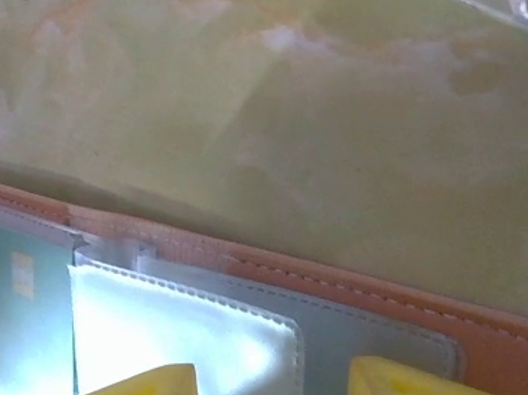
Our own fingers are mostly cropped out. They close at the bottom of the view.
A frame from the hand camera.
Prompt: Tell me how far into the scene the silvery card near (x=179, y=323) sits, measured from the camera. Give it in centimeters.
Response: 11.4

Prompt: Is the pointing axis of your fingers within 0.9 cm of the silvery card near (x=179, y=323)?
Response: no

